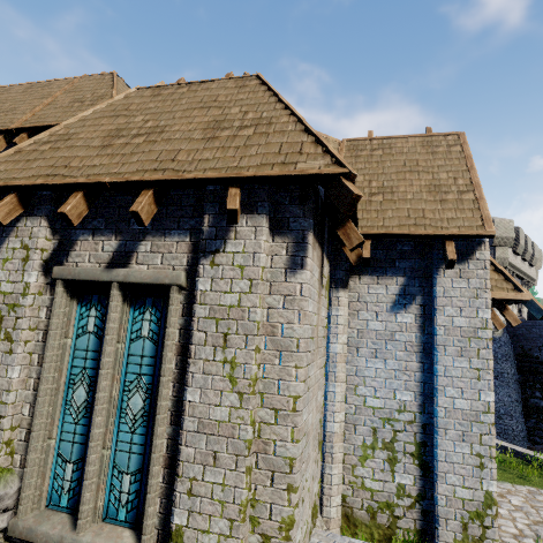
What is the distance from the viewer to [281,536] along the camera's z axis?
4.63 meters

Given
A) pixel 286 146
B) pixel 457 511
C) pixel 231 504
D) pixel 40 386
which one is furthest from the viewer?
pixel 457 511

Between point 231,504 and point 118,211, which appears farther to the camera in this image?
point 118,211

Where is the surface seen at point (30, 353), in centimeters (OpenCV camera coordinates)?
(-387, 131, 598)

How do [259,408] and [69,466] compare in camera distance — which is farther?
[69,466]

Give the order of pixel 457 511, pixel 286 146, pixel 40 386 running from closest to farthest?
pixel 286 146, pixel 40 386, pixel 457 511

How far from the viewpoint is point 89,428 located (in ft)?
18.7

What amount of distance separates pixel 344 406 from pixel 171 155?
5668 millimetres

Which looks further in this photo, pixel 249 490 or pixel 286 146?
pixel 286 146

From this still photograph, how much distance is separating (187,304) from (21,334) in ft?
9.14

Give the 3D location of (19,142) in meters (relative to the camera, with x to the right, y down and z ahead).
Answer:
(-6.94, -3.56, 10.07)

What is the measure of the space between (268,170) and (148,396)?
3.73 m

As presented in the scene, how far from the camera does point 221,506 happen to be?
15.3 feet

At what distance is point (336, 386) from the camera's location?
7341 millimetres

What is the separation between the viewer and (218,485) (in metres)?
4.73

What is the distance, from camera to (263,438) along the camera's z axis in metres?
4.87

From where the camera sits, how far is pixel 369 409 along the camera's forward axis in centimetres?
740

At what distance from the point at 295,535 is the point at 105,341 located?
3.69 m

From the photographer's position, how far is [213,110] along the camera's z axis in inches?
266

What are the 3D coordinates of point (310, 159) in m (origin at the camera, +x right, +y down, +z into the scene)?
(0.54, -1.53, 4.98)

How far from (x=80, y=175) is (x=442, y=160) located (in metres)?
7.68

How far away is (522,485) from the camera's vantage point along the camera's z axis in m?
10.6

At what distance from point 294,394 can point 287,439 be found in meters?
0.56
